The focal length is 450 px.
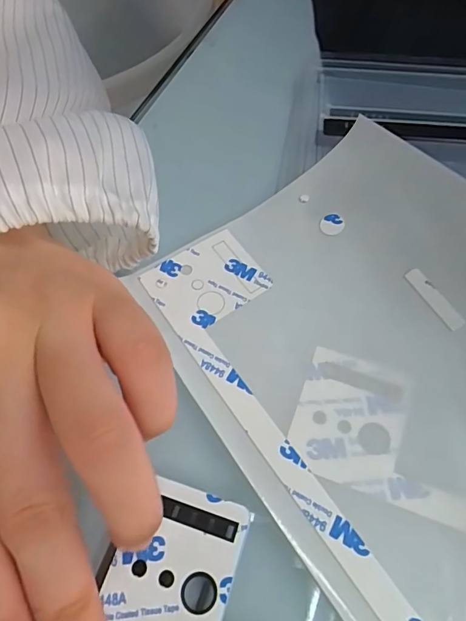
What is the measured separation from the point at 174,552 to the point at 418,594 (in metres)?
0.073

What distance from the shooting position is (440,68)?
24.6 cm

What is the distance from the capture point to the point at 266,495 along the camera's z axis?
0.144 metres

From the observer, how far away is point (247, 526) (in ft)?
0.460

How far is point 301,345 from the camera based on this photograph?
0.555 ft

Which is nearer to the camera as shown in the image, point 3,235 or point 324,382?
point 3,235

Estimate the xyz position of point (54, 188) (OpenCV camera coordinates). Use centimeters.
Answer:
(-5.8, -4.0, 14.6)

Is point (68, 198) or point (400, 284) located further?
point (400, 284)

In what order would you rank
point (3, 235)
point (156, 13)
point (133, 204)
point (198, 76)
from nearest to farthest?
point (3, 235), point (133, 204), point (198, 76), point (156, 13)

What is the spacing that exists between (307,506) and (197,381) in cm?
5.6

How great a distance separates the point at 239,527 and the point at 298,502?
0.066ft

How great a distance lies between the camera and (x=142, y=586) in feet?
0.436

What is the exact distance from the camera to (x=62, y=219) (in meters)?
0.146

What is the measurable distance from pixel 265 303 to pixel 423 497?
0.087m

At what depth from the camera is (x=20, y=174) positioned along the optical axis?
0.139 m

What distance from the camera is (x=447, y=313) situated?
0.534ft

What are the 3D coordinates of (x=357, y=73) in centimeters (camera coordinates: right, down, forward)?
(6.8, -13.0, 24.6)

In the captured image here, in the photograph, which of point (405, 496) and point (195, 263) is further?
point (195, 263)

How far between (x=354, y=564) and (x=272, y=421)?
4.9 cm

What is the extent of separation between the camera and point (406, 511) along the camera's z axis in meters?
0.142

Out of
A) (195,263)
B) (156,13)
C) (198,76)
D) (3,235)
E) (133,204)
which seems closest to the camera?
(3,235)

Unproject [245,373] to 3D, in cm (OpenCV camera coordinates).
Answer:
(0.5, 2.3, 16.5)

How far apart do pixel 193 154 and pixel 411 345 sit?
1.248 ft
